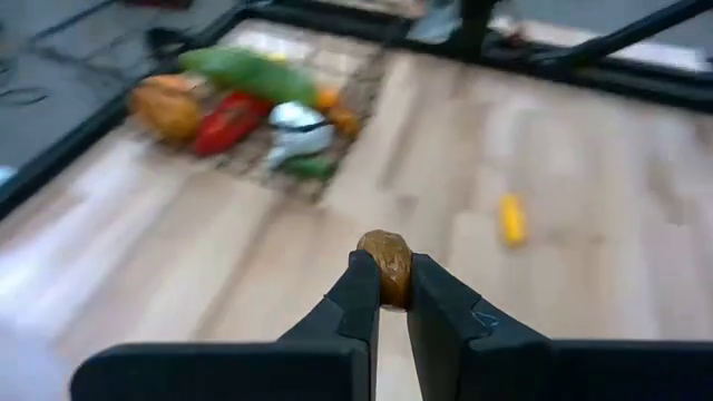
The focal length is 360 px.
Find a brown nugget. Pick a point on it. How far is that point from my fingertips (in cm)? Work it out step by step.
Where the fingertips would meet: pixel (393, 267), depth ≈ 11.0 cm
Brown nugget: pixel (386, 264), depth ≈ 9.8 cm
Forward = object depth - fingertip depth = 9.8 - 11.0 = -1.2 cm
Right of the fingertips ≈ -0.3 cm
Down from the fingertips ≈ -0.3 cm
Distance = √(forward² + right² + down²) = √((-1.2)² + (-0.3)² + (-0.3)²) = 1.3 cm
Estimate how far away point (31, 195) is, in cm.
35.5
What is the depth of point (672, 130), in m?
0.458
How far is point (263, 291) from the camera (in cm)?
30.4
